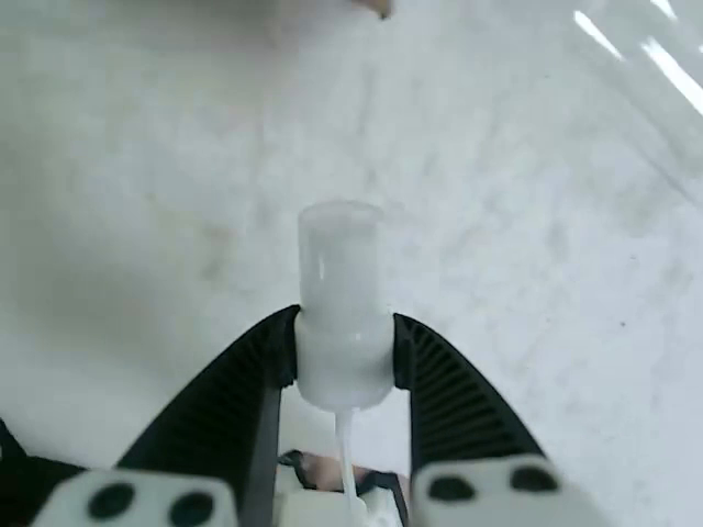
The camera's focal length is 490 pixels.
Estimate the true distance between the spot at pixel column 54, row 186 and the spot at pixel column 594, row 209. Answer: Approximately 0.204 meters
Estimate the true distance between the spot at pixel column 56, row 34 and the spot at pixel column 36, row 107. Answer: Approximately 0.027 meters
Estimate the true distance between the spot at pixel column 123, row 145 and the spot at pixel column 169, row 408. Answer: Approximately 0.121 meters
